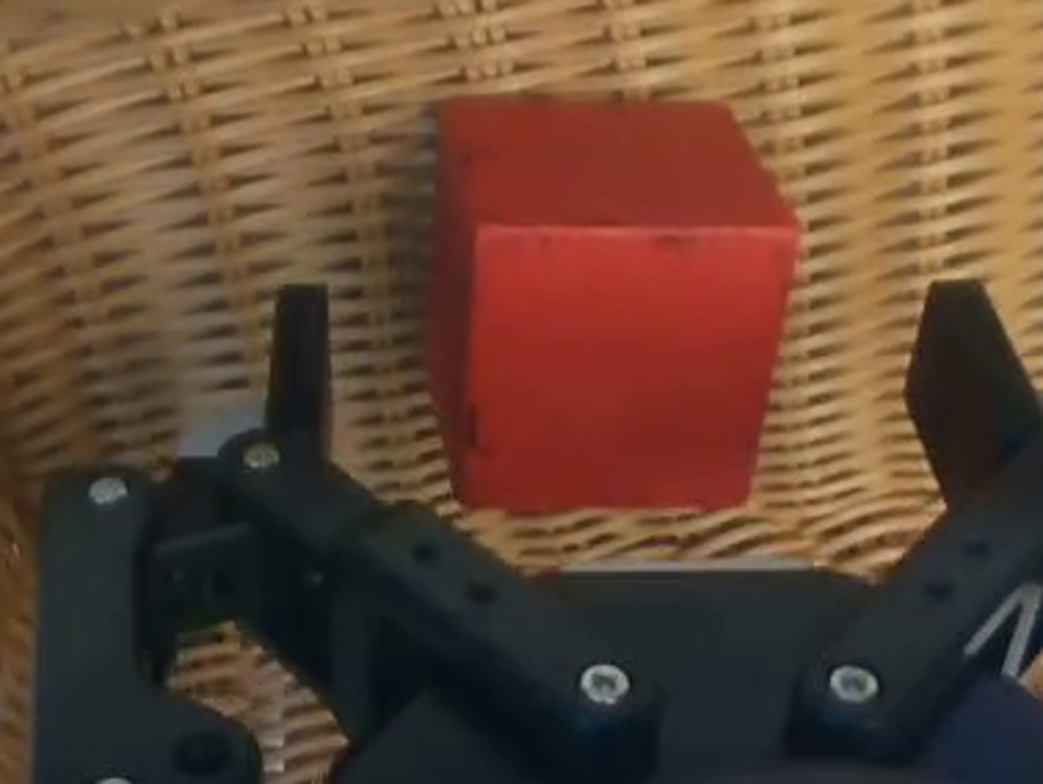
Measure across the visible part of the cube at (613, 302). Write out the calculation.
Real span ≈ 6.9 cm
Edge pixels: (606, 509), (620, 104)
Span in pixels = √((620 − 606)² + (509 − 104)²) = 405 px
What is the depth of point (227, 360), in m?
0.310
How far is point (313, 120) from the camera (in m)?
0.287
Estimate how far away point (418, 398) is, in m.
0.320
